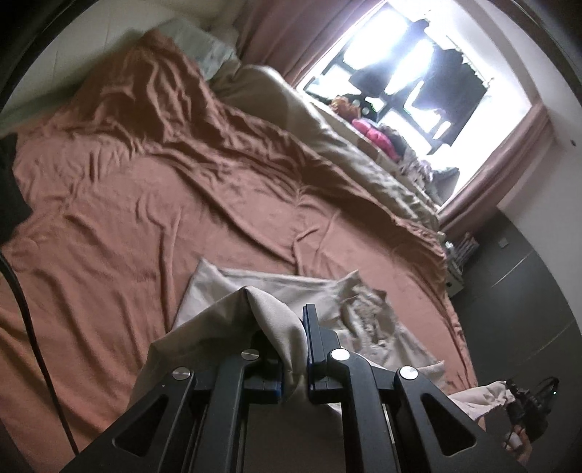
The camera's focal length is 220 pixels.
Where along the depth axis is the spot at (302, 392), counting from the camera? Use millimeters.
I'd estimate 77 millimeters.
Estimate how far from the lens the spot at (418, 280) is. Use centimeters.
It's 75.6 centimeters away.
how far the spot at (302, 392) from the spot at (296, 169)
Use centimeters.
Roughly 69.9 centimeters.
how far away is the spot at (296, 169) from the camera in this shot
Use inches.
Looks like 27.3 inches.
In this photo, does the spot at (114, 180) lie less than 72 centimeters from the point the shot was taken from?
Yes
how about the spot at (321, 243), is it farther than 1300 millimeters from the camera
No
